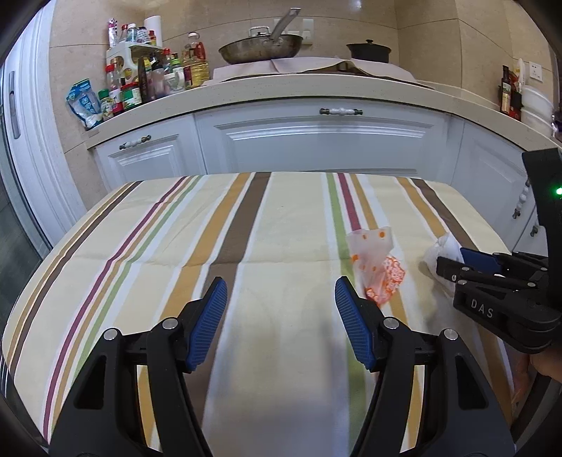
Please tell me whether pixel (307, 145) or pixel (302, 380) is farther from the camera. Answer in a sentence.
Answer: Comparing pixel (307, 145) with pixel (302, 380), the object at greater depth is pixel (307, 145).
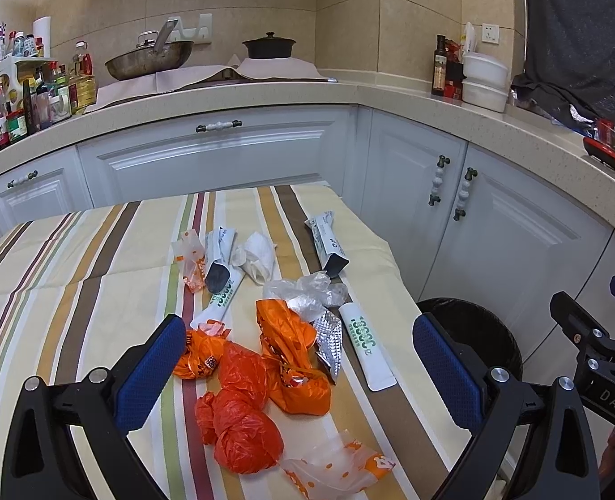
Please tell me whether pixel (359, 389) or pixel (242, 460) is farther from the camera. Answer in a sentence.
Answer: Comparing pixel (359, 389) with pixel (242, 460), the object at greater depth is pixel (359, 389).
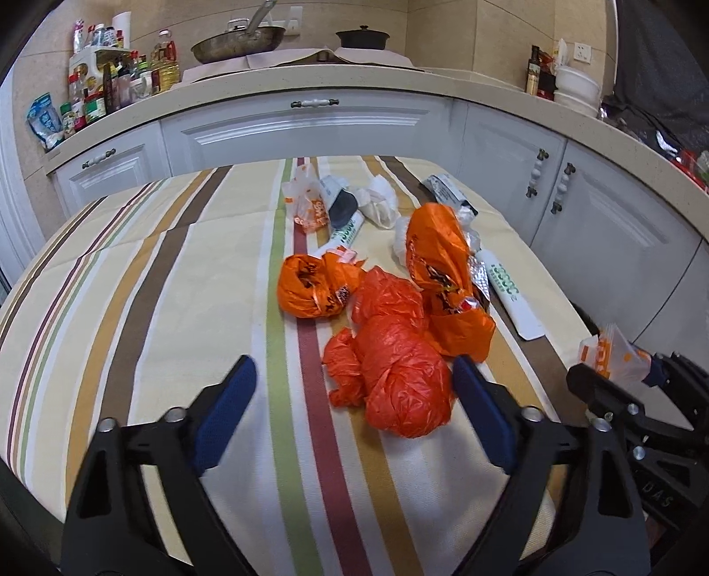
Please tell me whether pixel (303, 90) or pixel (159, 198) is farther from the camera. Answer in a sentence.
Answer: Comparing pixel (303, 90) with pixel (159, 198), the object at greater depth is pixel (303, 90).
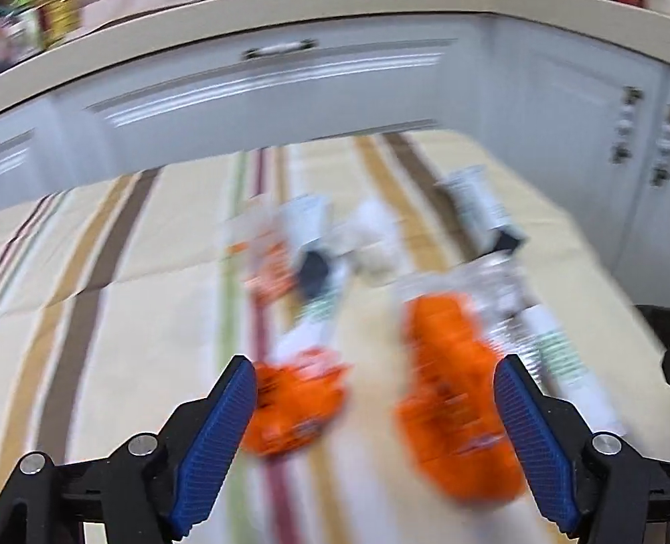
Please tell me whether pixel (590, 108) or pixel (249, 113) is farther from the camera. Answer in a sentence.
Answer: Comparing pixel (590, 108) with pixel (249, 113), the object at greater depth is pixel (249, 113).
